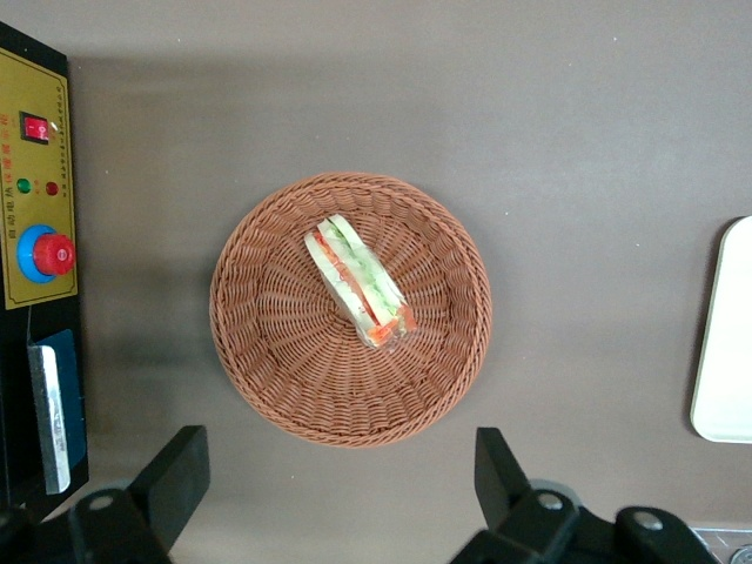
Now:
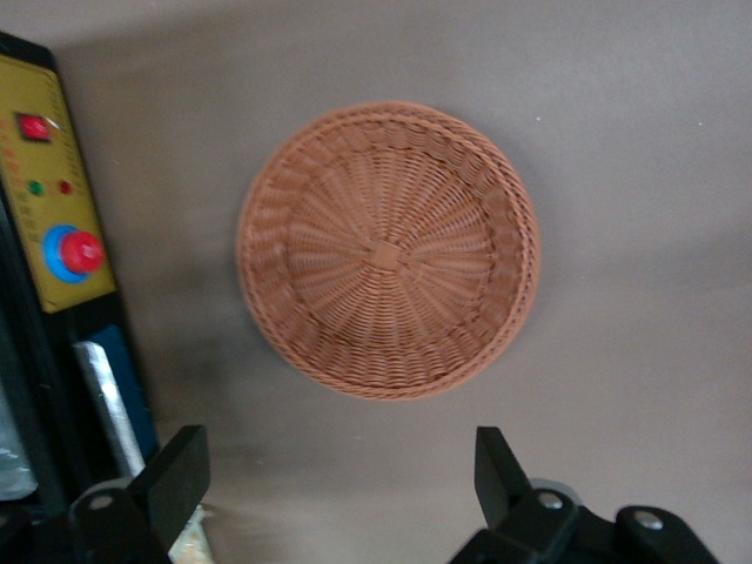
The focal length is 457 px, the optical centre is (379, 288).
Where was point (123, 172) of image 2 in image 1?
[113, 183]
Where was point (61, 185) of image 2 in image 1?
[48, 185]
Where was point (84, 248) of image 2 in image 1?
[57, 250]
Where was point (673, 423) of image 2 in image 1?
[584, 503]
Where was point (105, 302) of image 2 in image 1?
[64, 306]
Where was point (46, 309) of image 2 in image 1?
[6, 305]
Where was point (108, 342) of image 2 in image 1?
[60, 346]
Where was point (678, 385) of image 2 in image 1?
[592, 469]
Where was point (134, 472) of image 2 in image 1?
[60, 485]
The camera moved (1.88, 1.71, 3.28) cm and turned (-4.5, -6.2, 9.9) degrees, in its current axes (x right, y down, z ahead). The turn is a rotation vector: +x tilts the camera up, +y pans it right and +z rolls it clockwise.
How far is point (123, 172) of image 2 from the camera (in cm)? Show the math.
Same point in image 1: (113, 183)
Lens distortion: small
Corrected for the turn = (113, 183) rotated by (4.5, 6.2, -9.9) degrees = (155, 193)
Shift in x = 155 - 123 = 32 px
Pixels from centre = 155 - 379 = -224 px
Depth = (focal length · move right - pixels from centre · move ahead) / shift = (457 · 1.88 - (-224) · 3.28) / 32 = (859.16 - (-734.72)) / 32 = 1593.88 / 32 = 49.8 cm
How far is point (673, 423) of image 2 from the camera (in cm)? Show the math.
Same point in image 1: (584, 503)
Lens distortion: small
Corrected for the turn = (584, 503) rotated by (4.5, 6.2, -9.9) degrees = (672, 429)
Shift in y = 429 - 423 = 6 px, too small to triangulate
Estimated depth ≈ 51.7 cm
